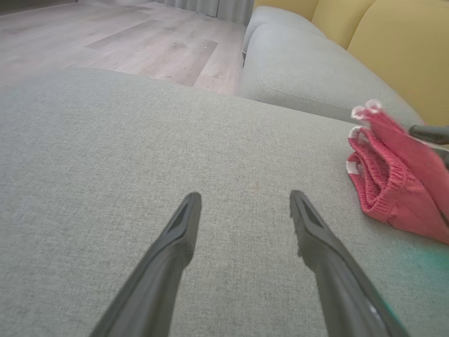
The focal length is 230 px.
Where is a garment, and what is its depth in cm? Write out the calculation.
Pixel: (416, 198)
Endpoints: (388, 223), (440, 158)
Apparent size = sqrt((440 - 388)^2 + (223 - 158)^2) = 83 px
Physical size: about 7.6 cm
Distance from the camera = focal length * physical size / apparent size = 230 * 7.6 / 83 = 21.1 cm
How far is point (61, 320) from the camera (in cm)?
13.0
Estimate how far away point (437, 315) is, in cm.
17.9
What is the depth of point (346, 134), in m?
0.374
